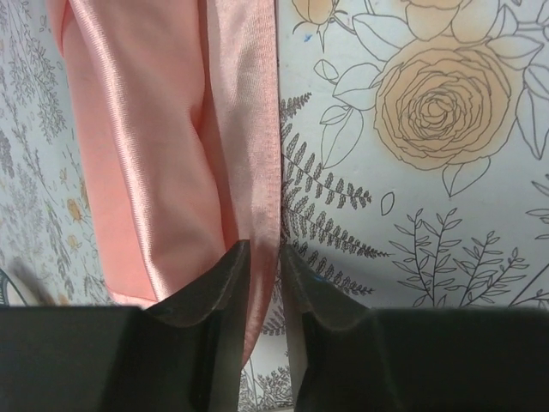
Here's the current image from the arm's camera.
1. The surface at 57,128 farther than the surface at 521,130 by, in centimeters?
16.1
2. The surface at 65,106 farther than the surface at 395,96 by, in centimeters?
12.7
3. For this image, determine the depth of the surface at 48,149. I need it in centimeters.
27.4
4. 7 centimetres — is the surface at 105,57 closer than that to the camera? Return a boolean.
false
5. What's the distance between the surface at 57,128 and the surface at 65,106, in centimeters?
2.6
